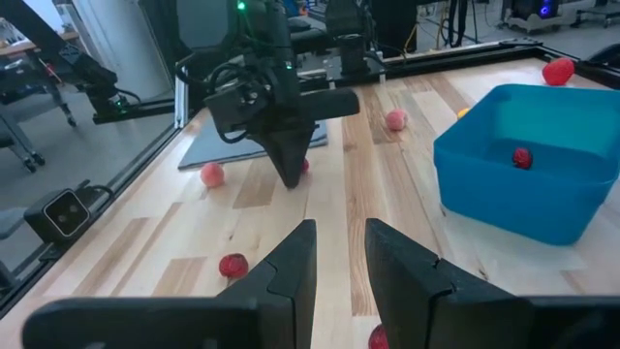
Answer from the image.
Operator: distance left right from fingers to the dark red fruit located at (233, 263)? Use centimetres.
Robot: left by 7.7 centimetres
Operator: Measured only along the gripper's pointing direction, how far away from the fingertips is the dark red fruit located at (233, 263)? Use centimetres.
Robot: 12.9 centimetres
